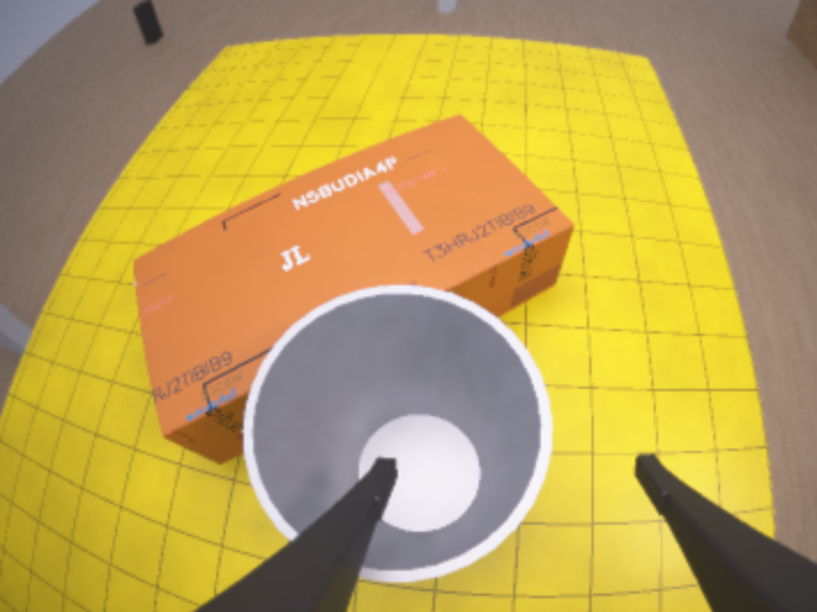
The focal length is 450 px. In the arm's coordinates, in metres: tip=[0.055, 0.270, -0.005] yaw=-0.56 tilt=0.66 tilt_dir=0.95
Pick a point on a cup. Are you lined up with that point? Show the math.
Cup: at (410, 408)
Where the gripper would land if it went straight down: (516, 472)
Offset right in the image ≈ -0.042 m
Offset up in the image ≈ 0.040 m
Image right, in the arm's axes = (cos(yaw), sin(yaw)) = (cos(-0.56), sin(-0.56)) = (0.847, -0.531)
Image up, in the arm's axes = (-sin(yaw), cos(yaw)) = (0.531, 0.847)
Move = offset right · image right + offset up · image up = -0.042 · (0.847, -0.531) + 0.040 · (0.531, 0.847) = (-0.014, 0.056) m
New position = tip + move = (0.055, 0.270) + (-0.014, 0.056) = (0.041, 0.326) m
Distance to move = √((-0.014)² + 0.056²) = 0.058 m
Lined up (within 0.02 m)? 0.058 ≥ 0.02, so no
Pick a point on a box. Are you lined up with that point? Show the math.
Box: at (327, 249)
Where the gripper would land if it went straight down: (516, 472)
Offset right in the image ≈ -0.083 m
Offset up in the image ≈ 0.099 m
Image right, in the arm's axes = (cos(yaw), sin(yaw)) = (cos(-0.56), sin(-0.56)) = (0.847, -0.531)
Image up, in the arm's axes = (-sin(yaw), cos(yaw)) = (0.531, 0.847)
Move = offset right · image right + offset up · image up = -0.083 · (0.847, -0.531) + 0.099 · (0.531, 0.847) = (-0.018, 0.128) m
New position = tip + move = (0.055, 0.270) + (-0.018, 0.128) = (0.037, 0.398) m
Distance to move = √((-0.018)² + 0.128²) = 0.129 m
Lined up (within 0.02 m)? 0.129 ≥ 0.02, so no
